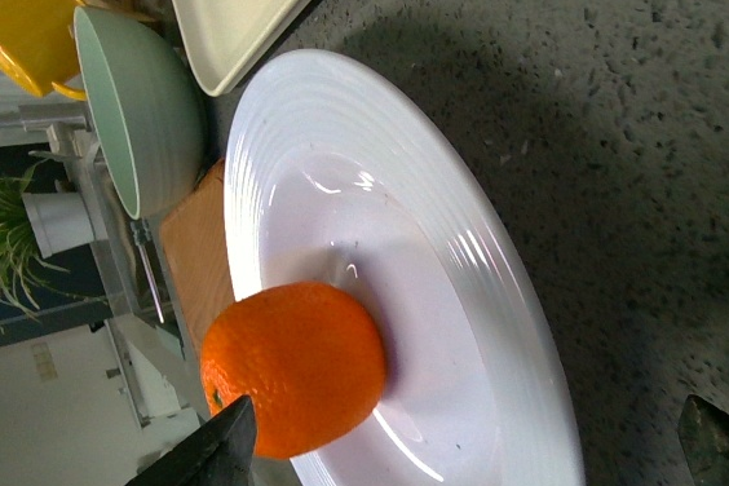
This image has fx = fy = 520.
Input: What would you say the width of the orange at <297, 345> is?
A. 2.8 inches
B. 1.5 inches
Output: A. 2.8 inches
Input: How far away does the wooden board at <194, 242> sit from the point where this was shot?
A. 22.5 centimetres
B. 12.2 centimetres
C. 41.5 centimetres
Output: C. 41.5 centimetres
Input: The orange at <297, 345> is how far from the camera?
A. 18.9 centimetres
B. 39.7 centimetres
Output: A. 18.9 centimetres
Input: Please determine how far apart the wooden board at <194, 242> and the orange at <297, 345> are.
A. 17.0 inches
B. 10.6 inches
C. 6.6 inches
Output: B. 10.6 inches
